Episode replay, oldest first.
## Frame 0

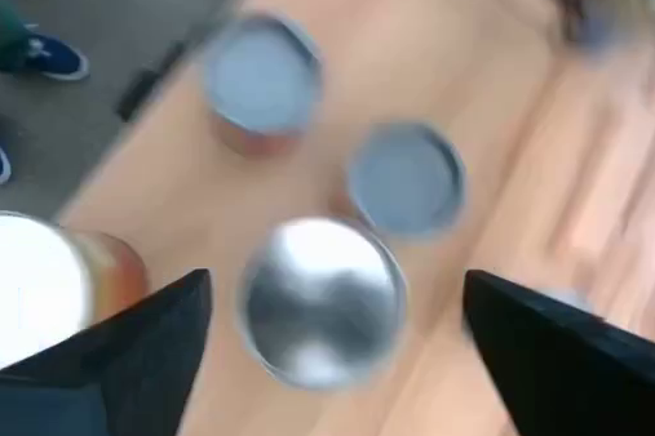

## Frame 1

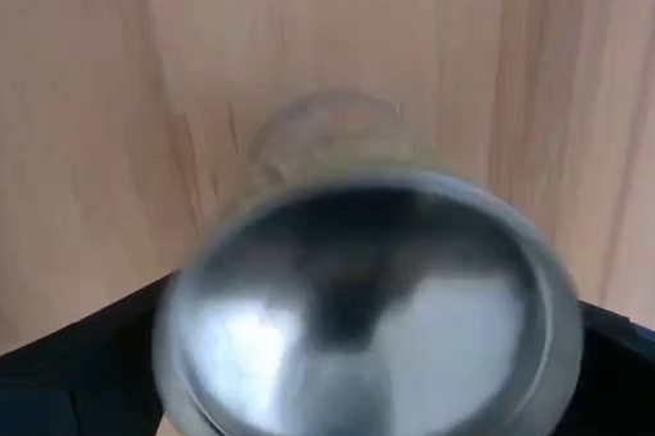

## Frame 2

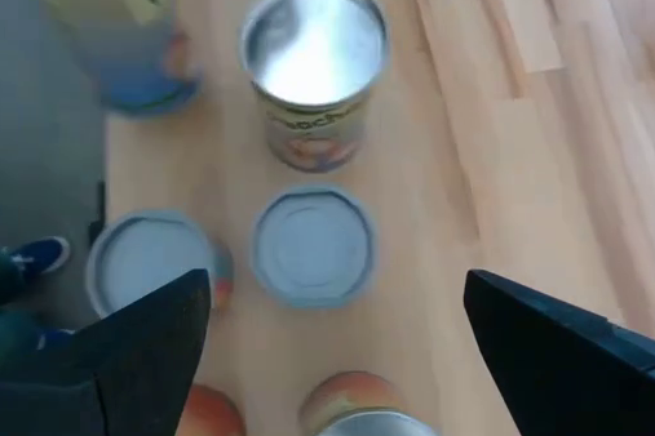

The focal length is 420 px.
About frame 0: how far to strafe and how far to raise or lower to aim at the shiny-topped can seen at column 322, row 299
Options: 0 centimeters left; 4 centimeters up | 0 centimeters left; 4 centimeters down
0 centimeters left; 4 centimeters down
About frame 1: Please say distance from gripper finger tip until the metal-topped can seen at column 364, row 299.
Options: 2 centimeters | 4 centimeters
4 centimeters
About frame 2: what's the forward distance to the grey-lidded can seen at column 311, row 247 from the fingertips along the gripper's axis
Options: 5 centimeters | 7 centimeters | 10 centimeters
10 centimeters
